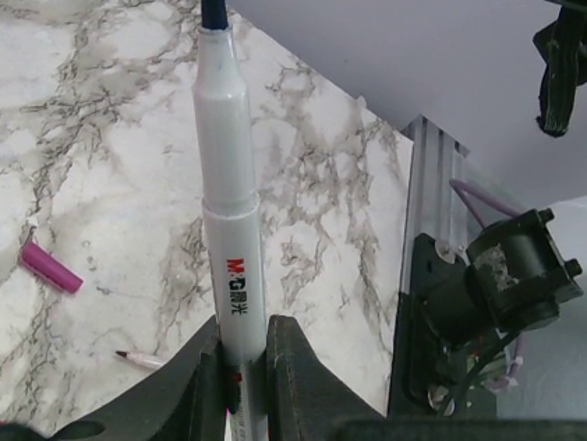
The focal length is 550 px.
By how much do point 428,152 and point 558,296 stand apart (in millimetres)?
317

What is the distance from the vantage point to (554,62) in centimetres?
20.2

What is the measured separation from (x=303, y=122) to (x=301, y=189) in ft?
0.31

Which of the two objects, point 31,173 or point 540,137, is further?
point 540,137

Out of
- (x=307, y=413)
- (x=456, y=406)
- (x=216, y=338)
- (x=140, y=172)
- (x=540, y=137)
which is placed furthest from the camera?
(x=540, y=137)

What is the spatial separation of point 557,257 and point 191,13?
0.42m

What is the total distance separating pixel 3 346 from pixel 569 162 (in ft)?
2.32

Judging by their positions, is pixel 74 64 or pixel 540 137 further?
pixel 540 137

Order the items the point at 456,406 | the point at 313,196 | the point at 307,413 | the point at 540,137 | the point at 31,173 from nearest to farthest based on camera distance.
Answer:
1. the point at 307,413
2. the point at 31,173
3. the point at 456,406
4. the point at 313,196
5. the point at 540,137

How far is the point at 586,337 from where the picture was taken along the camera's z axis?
0.70m

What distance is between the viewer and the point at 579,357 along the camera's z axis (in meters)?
0.66

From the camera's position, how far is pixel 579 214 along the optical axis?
1.389 ft

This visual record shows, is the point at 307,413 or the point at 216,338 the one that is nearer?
the point at 307,413

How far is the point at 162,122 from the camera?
47.5cm

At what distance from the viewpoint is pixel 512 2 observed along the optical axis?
24.13 inches

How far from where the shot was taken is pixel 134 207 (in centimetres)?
41.1

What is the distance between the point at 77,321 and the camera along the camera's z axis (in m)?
0.34

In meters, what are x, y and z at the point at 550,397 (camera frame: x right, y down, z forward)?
(0.277, 0.190, 0.583)

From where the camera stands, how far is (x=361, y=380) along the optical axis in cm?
44.8

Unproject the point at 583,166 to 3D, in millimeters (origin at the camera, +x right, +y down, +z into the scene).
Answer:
(386, -71, 743)

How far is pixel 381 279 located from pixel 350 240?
48 mm

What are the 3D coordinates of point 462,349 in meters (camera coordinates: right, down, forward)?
(0.163, 0.125, 0.525)

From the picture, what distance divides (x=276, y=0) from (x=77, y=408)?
0.51m
